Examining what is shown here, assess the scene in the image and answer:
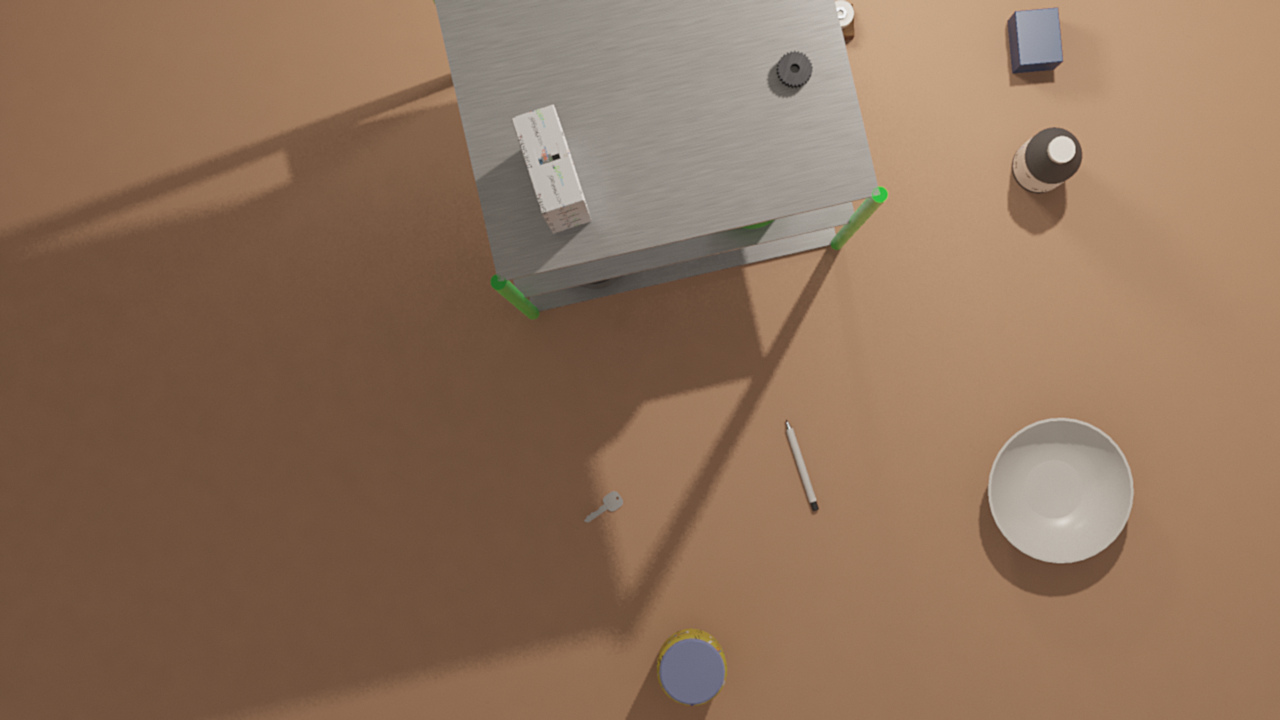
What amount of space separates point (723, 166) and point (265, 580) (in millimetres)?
938

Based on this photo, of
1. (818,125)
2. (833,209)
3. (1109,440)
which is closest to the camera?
(818,125)

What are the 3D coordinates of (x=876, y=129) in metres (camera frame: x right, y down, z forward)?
(0.294, -0.286, 3.002)

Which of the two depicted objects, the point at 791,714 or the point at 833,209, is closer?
the point at 833,209

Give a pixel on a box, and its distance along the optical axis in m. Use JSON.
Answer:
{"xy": [551, 169], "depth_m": 2.176}

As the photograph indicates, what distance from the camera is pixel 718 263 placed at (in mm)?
2988

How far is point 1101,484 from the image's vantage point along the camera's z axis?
297.1cm

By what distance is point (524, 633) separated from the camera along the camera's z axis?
2988 mm

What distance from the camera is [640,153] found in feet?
7.84

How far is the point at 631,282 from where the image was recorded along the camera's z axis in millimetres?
2989

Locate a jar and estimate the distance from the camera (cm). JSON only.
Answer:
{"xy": [691, 667], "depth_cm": 286.0}

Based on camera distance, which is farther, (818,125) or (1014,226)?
(1014,226)

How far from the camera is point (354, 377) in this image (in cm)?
300.0

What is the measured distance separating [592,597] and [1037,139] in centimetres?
77.7

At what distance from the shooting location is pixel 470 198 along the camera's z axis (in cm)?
300.5

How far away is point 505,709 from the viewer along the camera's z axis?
9.795ft

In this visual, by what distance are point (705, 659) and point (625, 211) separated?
694mm

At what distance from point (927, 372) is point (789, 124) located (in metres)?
0.68

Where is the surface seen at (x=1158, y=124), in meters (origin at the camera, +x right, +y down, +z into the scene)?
(0.643, -0.292, 2.998)
